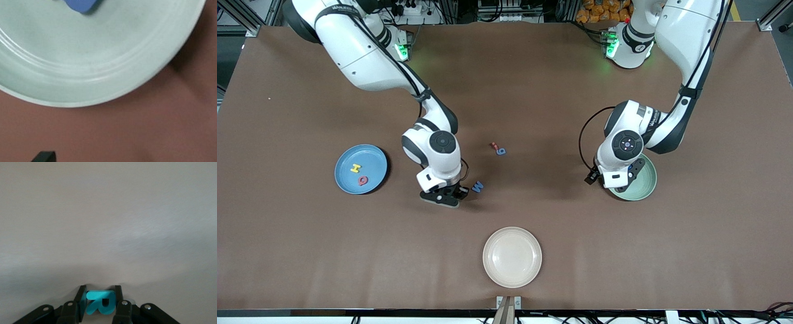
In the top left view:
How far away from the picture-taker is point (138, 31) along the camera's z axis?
20.6cm

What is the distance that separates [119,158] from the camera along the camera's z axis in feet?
0.80

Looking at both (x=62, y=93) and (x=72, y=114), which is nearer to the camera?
(x=62, y=93)

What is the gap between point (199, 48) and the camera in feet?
0.66

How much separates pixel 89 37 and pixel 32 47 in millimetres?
45

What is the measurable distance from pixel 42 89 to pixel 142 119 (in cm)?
7.2

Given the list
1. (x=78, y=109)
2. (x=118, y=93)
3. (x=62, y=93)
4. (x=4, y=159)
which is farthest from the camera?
(x=4, y=159)

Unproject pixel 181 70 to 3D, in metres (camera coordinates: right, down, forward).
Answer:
(0.048, -0.007, 0.208)

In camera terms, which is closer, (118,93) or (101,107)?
(118,93)

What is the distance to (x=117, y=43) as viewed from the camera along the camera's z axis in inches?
8.41

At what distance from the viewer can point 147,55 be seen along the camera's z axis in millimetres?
199

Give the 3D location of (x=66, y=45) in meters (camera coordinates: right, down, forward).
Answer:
(-0.029, -0.025, 0.229)

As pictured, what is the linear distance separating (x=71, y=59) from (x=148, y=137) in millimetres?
78

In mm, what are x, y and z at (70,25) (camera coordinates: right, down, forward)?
(-25, -38, 225)

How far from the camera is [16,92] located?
0.746 feet

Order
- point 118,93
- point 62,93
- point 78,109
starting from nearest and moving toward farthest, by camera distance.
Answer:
point 118,93, point 62,93, point 78,109

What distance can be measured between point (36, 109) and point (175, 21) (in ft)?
0.43

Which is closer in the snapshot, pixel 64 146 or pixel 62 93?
pixel 62 93

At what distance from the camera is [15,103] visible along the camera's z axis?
0.873 ft

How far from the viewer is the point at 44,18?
0.23 metres

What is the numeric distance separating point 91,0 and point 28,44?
2.46 inches

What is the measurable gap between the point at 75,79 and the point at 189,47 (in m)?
0.08

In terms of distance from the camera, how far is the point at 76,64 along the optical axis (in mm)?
228
